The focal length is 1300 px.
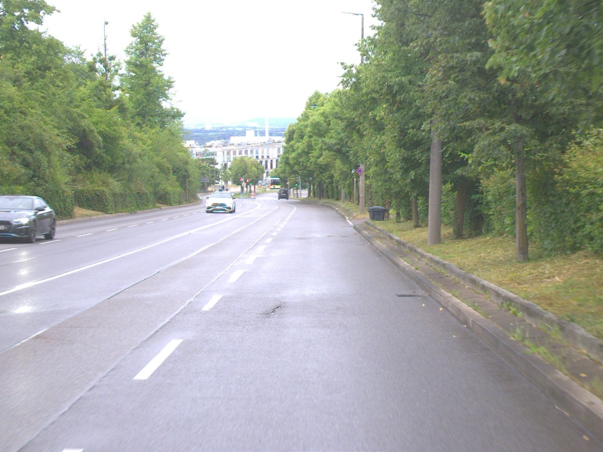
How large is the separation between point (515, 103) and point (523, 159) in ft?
3.38

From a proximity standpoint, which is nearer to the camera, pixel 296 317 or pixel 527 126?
pixel 296 317

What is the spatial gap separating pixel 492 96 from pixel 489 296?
12.1ft

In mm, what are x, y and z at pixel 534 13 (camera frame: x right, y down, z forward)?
(2014, -1830, 11200)

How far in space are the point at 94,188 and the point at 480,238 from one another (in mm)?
46859

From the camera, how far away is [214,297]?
19.3 meters

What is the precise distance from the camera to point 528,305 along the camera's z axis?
1468 centimetres

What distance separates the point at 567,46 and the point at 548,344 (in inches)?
105

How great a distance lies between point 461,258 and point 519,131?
519 centimetres

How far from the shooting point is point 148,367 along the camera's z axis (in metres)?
11.4

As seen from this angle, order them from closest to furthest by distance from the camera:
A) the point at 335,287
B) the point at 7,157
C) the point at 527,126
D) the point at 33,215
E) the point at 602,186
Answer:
1. the point at 602,186
2. the point at 527,126
3. the point at 335,287
4. the point at 33,215
5. the point at 7,157

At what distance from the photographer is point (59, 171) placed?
55.9 meters

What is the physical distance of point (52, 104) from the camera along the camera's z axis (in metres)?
62.5

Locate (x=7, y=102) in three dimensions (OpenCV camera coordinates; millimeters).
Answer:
(-12156, -5055, 53782)

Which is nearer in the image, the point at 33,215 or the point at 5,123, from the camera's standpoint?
the point at 33,215

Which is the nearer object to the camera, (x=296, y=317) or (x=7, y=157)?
(x=296, y=317)

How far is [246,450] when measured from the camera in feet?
25.7

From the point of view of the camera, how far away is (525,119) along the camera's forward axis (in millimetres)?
20759

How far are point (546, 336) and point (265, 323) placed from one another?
4.12m

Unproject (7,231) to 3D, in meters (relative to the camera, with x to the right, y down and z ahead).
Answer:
(-8.68, 0.16, 38.42)

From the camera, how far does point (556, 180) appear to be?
20.8 meters

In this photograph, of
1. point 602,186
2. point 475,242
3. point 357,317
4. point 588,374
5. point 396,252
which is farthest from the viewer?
point 396,252

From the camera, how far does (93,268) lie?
2538 cm
